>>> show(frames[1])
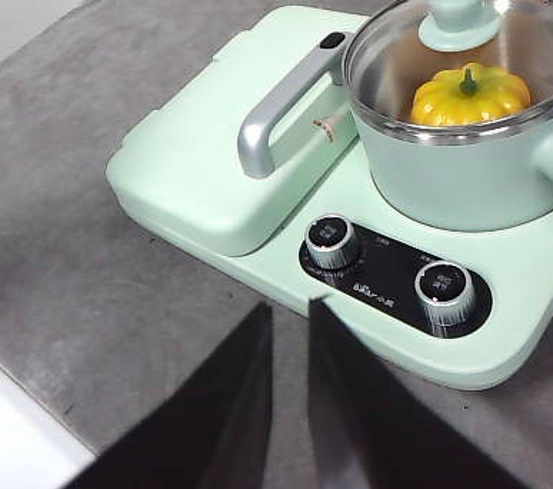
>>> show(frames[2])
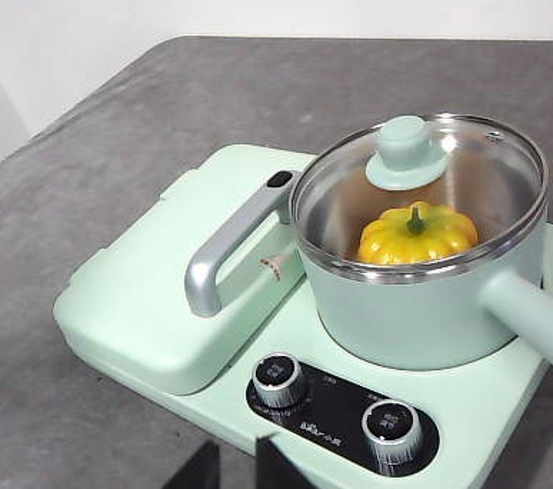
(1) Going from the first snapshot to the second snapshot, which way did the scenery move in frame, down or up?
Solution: Down
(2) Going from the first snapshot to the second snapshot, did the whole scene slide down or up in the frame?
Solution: Down
